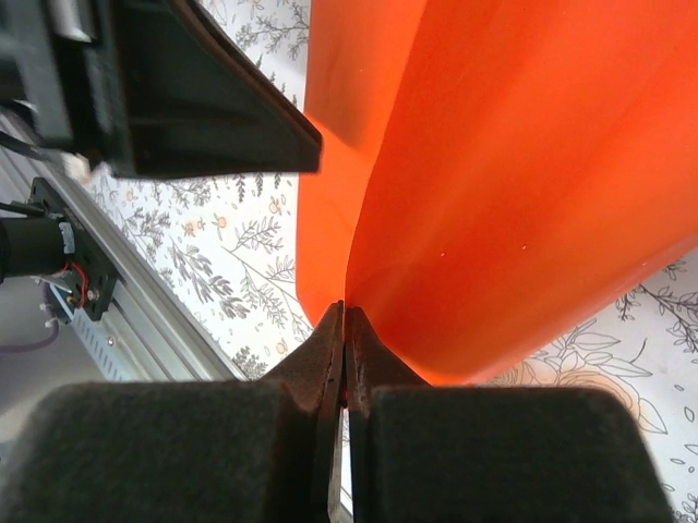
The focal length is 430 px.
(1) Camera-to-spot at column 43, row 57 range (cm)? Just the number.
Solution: 13.6
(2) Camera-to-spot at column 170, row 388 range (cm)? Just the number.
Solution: 3.5
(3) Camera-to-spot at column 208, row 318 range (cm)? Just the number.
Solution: 34.9
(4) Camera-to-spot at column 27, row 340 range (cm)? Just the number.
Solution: 56.8
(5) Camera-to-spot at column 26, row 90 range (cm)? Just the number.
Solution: 15.4
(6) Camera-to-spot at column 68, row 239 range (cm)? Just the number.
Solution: 45.3
